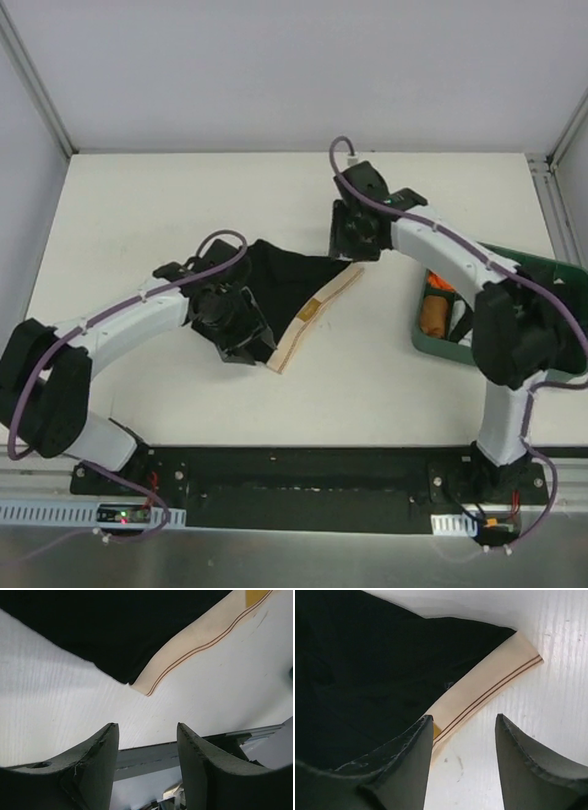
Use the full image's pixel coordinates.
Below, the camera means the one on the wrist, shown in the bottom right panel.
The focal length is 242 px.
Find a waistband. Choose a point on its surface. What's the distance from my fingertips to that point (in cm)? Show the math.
Where the fingertips would meet: pixel (461, 715), depth ~ 14.9 cm
Waistband: pixel (486, 687), depth ~ 23.4 cm
Ahead = object depth - fingertip depth = 23.4 - 14.9 = 8.5 cm
Right of the fingertips ~ 2.3 cm
Down from the fingertips ~ -1.6 cm
Straight-line distance = sqrt(ahead**2 + right**2 + down**2) = sqrt(8.5**2 + 2.3**2 + (-1.6)**2) = 8.9 cm
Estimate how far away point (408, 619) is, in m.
0.228
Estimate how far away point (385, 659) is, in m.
0.244
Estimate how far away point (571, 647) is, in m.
0.207
